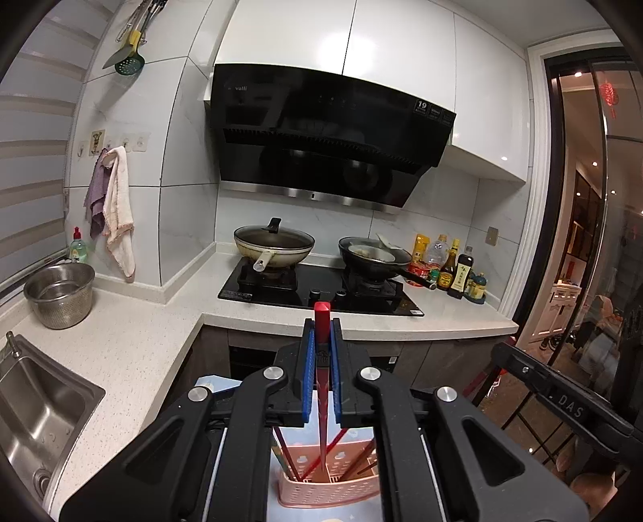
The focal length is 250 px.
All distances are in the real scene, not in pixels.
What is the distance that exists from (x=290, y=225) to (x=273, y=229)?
1.033 ft

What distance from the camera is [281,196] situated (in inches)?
45.61

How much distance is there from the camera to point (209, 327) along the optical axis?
687 millimetres

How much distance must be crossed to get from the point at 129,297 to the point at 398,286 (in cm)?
100.8

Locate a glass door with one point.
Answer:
[595,241]

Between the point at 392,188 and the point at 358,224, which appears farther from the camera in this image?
the point at 358,224

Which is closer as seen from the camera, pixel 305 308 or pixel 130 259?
pixel 130 259

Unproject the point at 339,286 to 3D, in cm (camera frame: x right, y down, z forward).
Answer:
(7.2, 10.6, 102.8)

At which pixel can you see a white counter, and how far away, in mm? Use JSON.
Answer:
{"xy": [133, 345], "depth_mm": 440}

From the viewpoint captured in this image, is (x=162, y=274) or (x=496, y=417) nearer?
(x=162, y=274)

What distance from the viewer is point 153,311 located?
59.7 cm

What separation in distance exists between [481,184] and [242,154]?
133.0cm

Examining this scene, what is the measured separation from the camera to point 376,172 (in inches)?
39.94

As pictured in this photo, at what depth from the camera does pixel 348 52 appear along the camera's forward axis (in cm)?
63.5

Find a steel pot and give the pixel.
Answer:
(60, 295)

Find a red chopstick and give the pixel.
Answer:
[322, 321]

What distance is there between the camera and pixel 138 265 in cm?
60.3

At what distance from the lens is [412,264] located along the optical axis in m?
1.200

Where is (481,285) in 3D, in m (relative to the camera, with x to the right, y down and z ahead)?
(0.811, 0.125, 1.071)

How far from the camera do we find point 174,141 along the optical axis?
558 millimetres

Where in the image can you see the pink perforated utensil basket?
(334,488)

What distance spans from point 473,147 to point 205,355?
1.269m

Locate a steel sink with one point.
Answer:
(36, 406)
